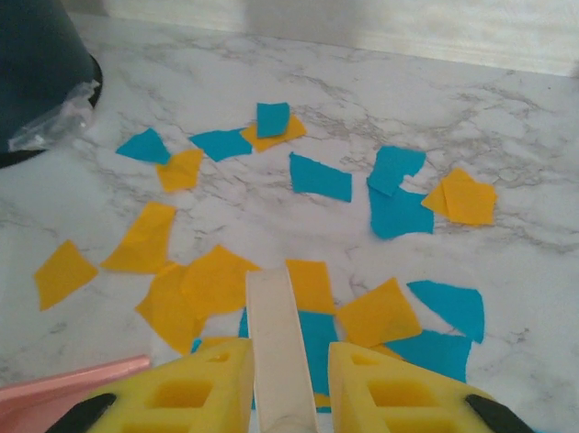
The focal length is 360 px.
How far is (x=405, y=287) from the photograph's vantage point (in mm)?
310

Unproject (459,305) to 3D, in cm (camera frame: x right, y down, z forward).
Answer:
(14.2, 7.5, 30.1)

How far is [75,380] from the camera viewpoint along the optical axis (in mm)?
261

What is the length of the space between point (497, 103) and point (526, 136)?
0.056 meters

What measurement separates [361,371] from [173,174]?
34.1 cm

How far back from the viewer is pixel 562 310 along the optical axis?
11.76 inches

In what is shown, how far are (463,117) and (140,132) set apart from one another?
14.62 inches

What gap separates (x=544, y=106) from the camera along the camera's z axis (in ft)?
1.399

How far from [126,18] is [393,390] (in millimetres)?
620

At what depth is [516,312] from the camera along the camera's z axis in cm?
29.8

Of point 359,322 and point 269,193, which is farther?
point 269,193

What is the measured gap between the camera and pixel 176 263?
32.3 centimetres

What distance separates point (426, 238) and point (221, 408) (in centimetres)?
30.8

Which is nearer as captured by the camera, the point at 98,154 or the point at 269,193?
the point at 269,193

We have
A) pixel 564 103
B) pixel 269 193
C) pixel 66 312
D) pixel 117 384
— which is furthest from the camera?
pixel 564 103

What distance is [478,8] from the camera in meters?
0.412

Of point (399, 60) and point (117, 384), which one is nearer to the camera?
point (117, 384)

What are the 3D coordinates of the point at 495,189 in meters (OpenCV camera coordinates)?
(0.209, -0.027, 0.364)

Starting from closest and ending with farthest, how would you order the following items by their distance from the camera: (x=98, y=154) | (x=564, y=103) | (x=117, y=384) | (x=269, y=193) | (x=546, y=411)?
(x=117, y=384), (x=546, y=411), (x=269, y=193), (x=98, y=154), (x=564, y=103)

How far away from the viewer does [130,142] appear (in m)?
0.401

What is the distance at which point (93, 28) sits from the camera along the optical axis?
1.697 ft

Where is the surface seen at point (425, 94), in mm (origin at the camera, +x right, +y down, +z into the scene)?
(165, -148, 439)
